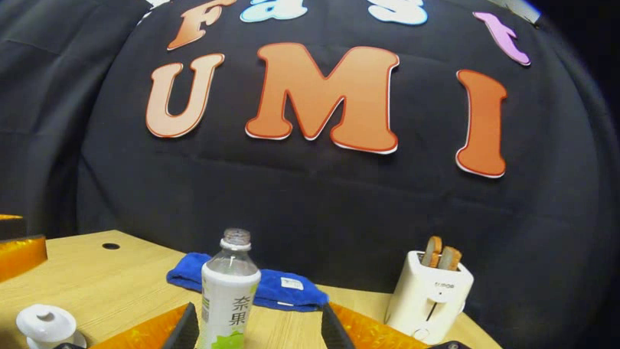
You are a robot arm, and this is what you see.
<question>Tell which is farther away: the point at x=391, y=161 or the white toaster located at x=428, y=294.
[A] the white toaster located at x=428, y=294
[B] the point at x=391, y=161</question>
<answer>[B] the point at x=391, y=161</answer>
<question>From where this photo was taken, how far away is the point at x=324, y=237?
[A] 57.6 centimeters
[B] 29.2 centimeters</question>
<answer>[A] 57.6 centimeters</answer>
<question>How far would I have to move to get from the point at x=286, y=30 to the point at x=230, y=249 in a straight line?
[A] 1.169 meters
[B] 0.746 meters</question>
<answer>[B] 0.746 meters</answer>
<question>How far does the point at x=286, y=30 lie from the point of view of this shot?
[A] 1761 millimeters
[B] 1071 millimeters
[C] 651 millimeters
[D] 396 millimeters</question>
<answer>[C] 651 millimeters</answer>
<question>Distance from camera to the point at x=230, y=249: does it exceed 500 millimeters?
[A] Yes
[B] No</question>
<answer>[B] No</answer>
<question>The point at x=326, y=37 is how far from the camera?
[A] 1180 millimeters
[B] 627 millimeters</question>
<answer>[B] 627 millimeters</answer>
